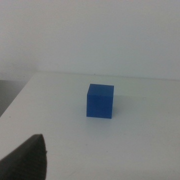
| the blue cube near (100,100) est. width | 5.2 centimeters |
